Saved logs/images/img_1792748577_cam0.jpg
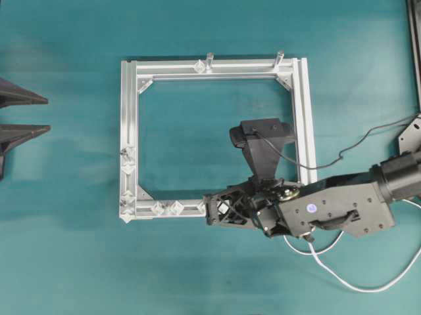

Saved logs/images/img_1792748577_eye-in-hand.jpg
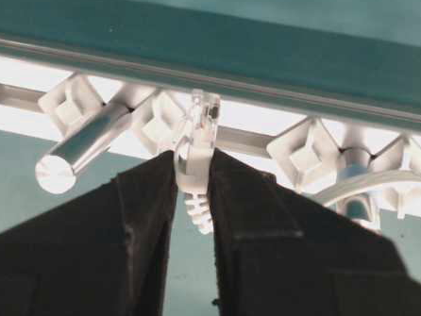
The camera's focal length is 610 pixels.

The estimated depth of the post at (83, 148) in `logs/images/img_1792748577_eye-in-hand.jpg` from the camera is 17.9 cm.
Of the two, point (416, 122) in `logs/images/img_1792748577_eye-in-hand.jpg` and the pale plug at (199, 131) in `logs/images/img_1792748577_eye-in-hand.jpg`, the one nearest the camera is the pale plug at (199, 131) in `logs/images/img_1792748577_eye-in-hand.jpg`.
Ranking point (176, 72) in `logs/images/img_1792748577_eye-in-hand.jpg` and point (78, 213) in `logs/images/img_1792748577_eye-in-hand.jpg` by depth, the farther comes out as point (176, 72) in `logs/images/img_1792748577_eye-in-hand.jpg`.
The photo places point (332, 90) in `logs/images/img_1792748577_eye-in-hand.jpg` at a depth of 22.8 cm.
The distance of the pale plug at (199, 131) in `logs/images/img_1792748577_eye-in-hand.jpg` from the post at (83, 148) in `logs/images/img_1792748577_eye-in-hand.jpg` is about 4.2 cm.
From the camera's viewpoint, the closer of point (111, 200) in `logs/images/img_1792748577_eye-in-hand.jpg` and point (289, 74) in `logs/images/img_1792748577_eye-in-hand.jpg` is point (111, 200) in `logs/images/img_1792748577_eye-in-hand.jpg`.
